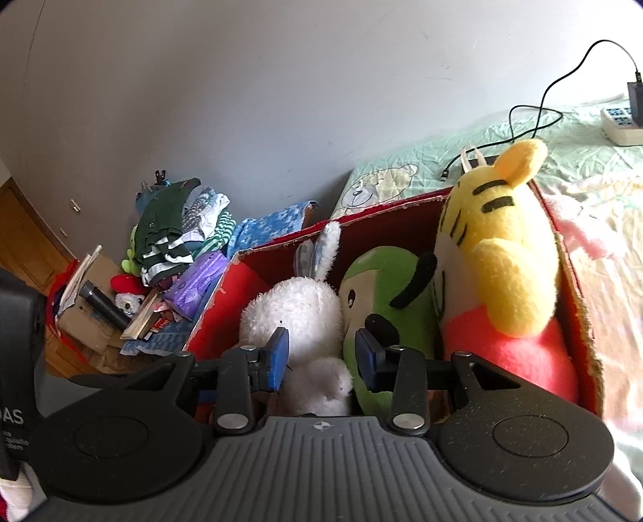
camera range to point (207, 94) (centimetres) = 62.2
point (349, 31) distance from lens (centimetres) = 44.9
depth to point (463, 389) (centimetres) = 6.6
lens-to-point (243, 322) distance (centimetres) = 19.8
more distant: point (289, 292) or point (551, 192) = point (551, 192)
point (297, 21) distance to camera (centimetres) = 45.1
